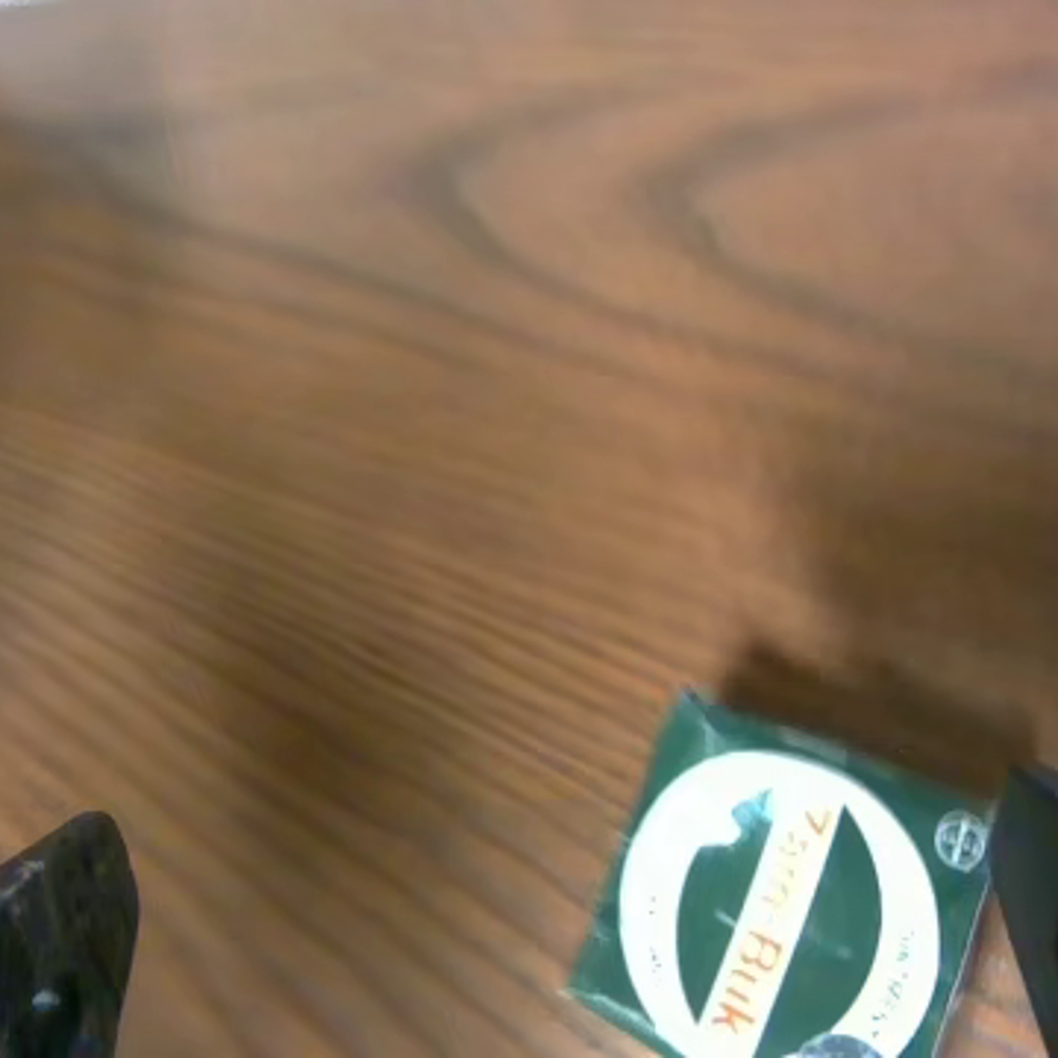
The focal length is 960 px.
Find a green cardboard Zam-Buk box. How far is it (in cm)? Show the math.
Position in the image: (789, 909)
Opposite edges: (621, 851), (960, 977)
Apparent size = √((960 − 621)² + (977 − 851)²) = 362 px
Real size ≈ 6.0 cm
Distance = focal length × real size / apparent size = 960 × 6.0 / 362 = 15.9 cm
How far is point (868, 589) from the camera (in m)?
0.20
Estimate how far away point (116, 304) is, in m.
0.36
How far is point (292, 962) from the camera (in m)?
0.23
